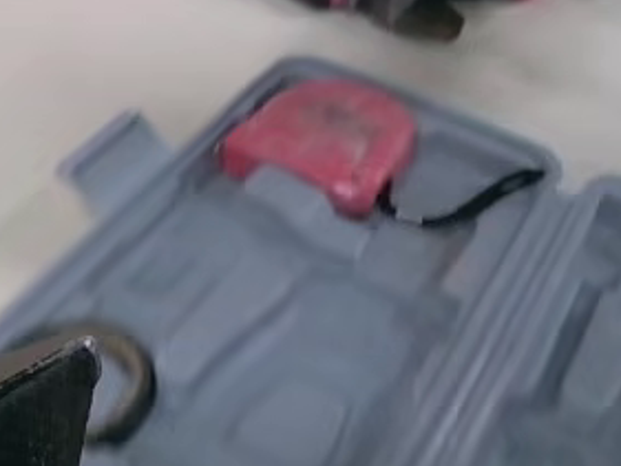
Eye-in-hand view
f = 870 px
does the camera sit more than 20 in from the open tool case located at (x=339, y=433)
No.
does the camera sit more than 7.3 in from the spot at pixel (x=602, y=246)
Yes.
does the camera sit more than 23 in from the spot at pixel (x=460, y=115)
No.
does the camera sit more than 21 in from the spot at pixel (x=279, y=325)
No.
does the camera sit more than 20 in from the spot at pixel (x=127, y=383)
No.
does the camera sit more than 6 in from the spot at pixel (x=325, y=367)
Yes.
